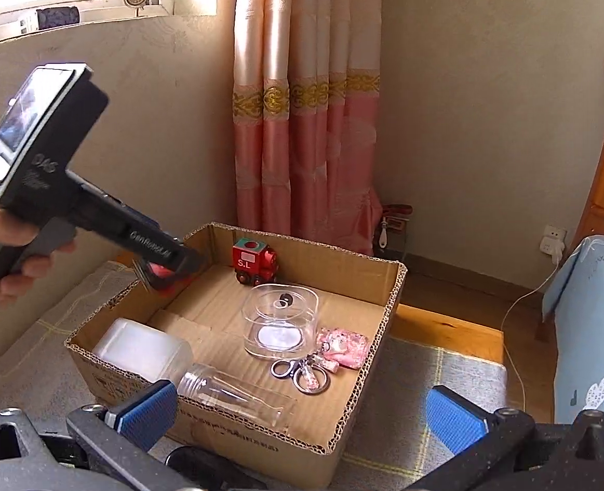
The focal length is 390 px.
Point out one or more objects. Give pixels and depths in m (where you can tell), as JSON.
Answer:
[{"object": "red toy train", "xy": [254, 263], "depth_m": 0.450}, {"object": "white container", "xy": [140, 348], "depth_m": 0.319}, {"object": "open cardboard box", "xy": [353, 408], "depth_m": 0.250}, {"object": "clear bottle", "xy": [233, 400]}, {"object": "clear dome case", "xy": [280, 322]}, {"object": "pink curtain", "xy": [311, 112], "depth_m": 0.751}]

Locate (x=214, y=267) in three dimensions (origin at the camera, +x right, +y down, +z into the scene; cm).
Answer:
(-11.5, 2.8, 50.0)

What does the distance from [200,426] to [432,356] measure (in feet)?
0.835

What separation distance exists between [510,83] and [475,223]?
0.515m

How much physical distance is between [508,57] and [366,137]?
0.552m

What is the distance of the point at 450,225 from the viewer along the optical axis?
132.6cm

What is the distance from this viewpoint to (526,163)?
1.105 meters

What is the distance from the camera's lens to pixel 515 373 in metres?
1.004

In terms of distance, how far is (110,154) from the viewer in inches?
20.32

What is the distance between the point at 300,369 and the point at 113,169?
1.343 ft

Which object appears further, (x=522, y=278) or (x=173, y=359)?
(x=522, y=278)

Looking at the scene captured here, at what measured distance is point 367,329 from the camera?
1.343 ft

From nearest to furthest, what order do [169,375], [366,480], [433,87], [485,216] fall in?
[366,480]
[169,375]
[433,87]
[485,216]

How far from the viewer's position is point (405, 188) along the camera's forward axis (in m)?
1.337

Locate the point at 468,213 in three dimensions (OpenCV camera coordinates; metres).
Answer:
(0.585, -0.126, 1.275)

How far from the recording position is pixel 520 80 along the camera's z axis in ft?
3.258

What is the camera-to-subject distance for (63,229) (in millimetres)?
217

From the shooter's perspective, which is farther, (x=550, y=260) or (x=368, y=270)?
(x=550, y=260)
